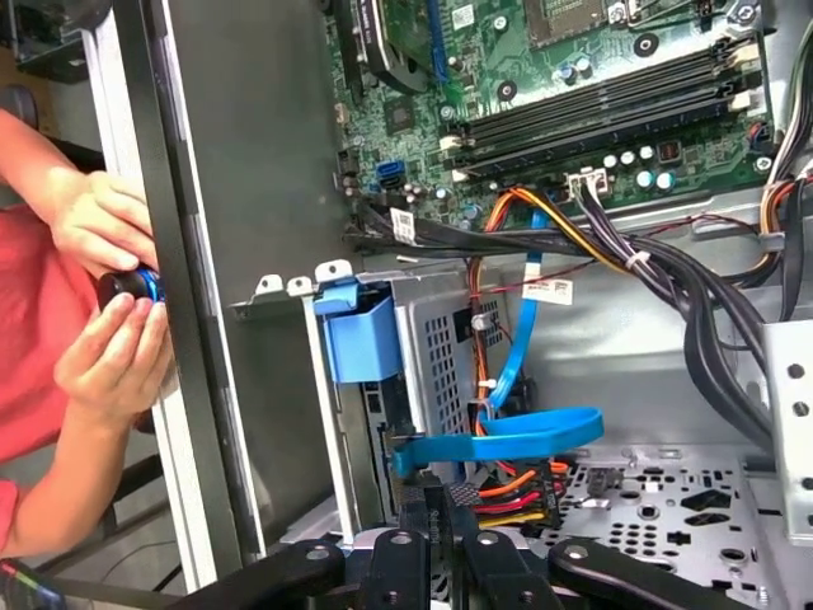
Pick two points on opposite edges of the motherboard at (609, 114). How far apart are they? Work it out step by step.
Physical size: about 25.2 cm
Edge pixels: (335, 114), (770, 114)
Size in pixels = 770 - 335 = 435 px
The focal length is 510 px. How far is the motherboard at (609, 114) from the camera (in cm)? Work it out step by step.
Depth = focal length * physical size / size in pixels = 510 * 25.2 / 435 = 29.5 cm
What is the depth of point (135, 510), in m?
1.28
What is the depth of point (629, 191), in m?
0.27
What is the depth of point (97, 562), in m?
1.22
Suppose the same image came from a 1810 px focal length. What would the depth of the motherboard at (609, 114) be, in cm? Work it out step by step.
Depth = focal length * physical size / size in pixels = 1810 * 25.2 / 435 = 104.9 cm
